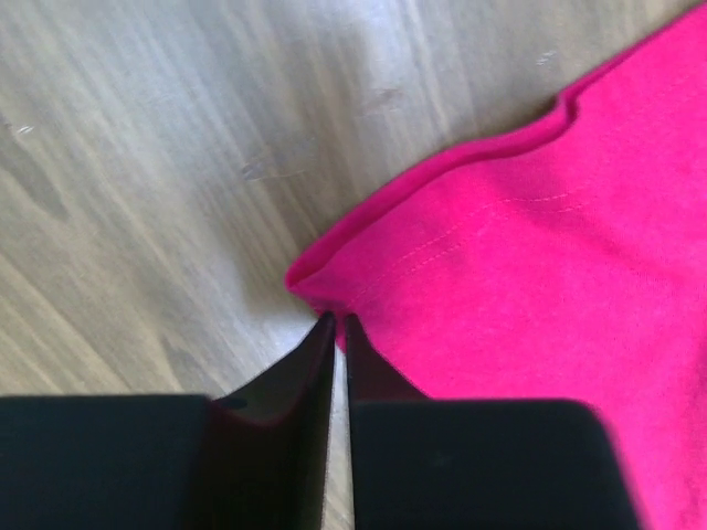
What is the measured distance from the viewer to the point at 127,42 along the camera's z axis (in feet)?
0.37

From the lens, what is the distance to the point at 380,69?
0.12 m

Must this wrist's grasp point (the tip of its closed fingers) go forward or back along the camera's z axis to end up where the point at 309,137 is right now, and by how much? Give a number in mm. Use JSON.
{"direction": "back", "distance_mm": 23}

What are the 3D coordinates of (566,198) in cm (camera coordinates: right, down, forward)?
(6.6, -2.3, 13.6)

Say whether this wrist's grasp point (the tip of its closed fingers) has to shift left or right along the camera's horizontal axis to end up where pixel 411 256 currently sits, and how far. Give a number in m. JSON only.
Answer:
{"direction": "right", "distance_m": 0.025}

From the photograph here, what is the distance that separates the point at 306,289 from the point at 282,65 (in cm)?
6.9

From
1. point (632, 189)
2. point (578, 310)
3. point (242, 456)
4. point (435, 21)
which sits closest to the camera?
point (242, 456)

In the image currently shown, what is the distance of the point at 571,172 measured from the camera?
0.435 ft

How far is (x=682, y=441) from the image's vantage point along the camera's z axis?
193mm

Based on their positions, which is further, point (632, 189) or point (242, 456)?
point (632, 189)

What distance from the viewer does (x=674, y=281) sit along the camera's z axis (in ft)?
0.51

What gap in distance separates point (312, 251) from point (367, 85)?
0.172 feet

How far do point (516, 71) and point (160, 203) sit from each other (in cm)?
11.2

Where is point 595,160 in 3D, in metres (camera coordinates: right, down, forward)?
(0.074, -0.034, 0.133)

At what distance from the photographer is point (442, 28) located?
0.12 m

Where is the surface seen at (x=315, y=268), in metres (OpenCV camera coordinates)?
(-0.013, 0.000, 0.143)

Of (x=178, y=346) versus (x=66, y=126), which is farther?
(x=178, y=346)

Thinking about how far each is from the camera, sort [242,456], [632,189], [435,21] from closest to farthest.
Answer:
[242,456]
[435,21]
[632,189]

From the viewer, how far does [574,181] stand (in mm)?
134

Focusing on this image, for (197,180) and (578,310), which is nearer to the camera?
(197,180)

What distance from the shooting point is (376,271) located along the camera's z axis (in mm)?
147

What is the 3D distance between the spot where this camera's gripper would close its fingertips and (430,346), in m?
0.04

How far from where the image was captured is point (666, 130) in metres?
0.13

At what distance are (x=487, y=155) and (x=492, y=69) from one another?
2.4 centimetres

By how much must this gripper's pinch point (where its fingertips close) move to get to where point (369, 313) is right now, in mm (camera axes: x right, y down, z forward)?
(11, -4, 5)

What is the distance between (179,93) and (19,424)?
10.7cm

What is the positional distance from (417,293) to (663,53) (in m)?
0.10
